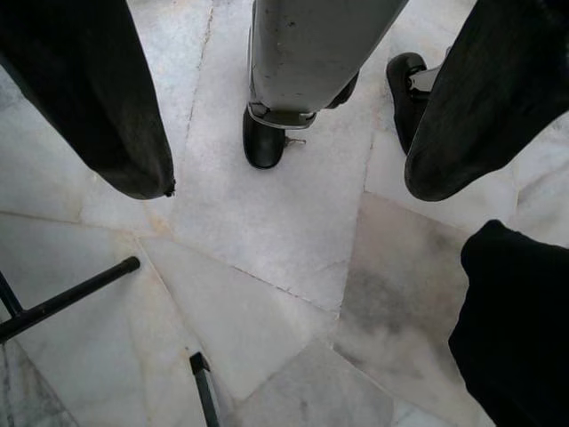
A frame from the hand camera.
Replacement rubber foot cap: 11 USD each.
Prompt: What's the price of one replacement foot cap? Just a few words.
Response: 11 USD each

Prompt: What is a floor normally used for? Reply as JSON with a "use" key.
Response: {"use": "walking and standing on"}

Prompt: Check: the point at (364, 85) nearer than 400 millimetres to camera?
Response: No

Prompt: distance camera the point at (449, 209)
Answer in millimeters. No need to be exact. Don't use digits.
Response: Six hundred forty-one millimetres

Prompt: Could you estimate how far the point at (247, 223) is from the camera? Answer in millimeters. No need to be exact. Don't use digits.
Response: Six hundred eight millimetres

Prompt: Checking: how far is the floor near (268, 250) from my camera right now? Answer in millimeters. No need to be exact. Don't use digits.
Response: Six hundred thirteen millimetres

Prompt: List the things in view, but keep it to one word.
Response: Floor

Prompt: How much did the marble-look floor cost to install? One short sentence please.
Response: The photo doesn't show what the floor cost, so I can't tell.

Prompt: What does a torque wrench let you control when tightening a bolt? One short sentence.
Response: It lets you control how much torque is applied to the bolt.

